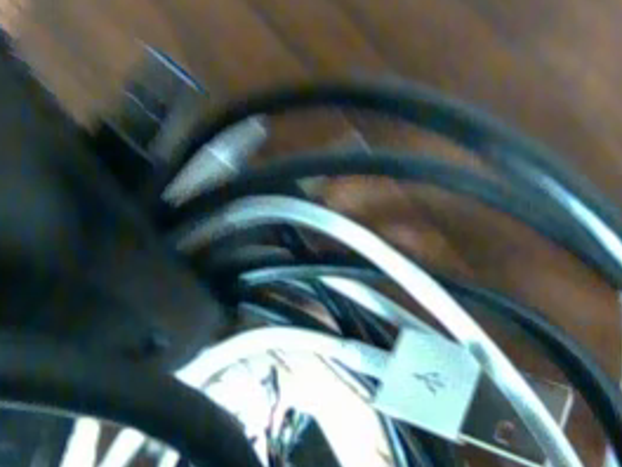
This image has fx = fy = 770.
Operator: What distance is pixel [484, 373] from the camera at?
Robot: approximately 11.5 centimeters
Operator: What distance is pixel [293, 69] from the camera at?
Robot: approximately 14.7 centimeters
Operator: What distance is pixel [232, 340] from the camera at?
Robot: approximately 13.3 centimeters
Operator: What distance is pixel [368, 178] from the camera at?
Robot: approximately 14.2 centimeters
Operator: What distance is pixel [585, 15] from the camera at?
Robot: approximately 13.7 centimeters
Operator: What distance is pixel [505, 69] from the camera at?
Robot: approximately 13.9 centimeters
